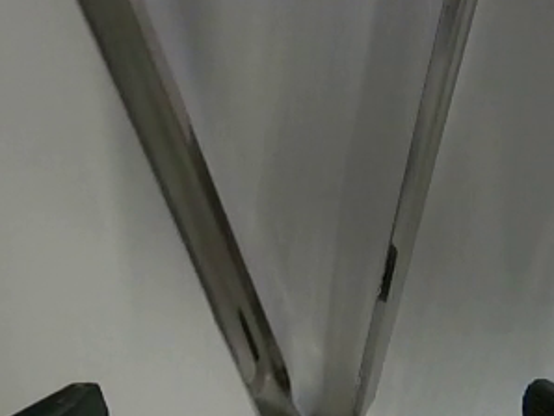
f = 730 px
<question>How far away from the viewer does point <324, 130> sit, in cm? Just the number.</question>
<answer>15.1</answer>
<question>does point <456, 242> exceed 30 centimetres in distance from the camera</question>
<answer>No</answer>
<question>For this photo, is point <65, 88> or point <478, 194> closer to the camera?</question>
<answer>point <478, 194></answer>
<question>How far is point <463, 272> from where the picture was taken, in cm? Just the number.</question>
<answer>15.2</answer>
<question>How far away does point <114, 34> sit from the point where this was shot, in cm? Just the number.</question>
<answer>15.9</answer>
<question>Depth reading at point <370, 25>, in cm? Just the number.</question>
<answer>14.0</answer>
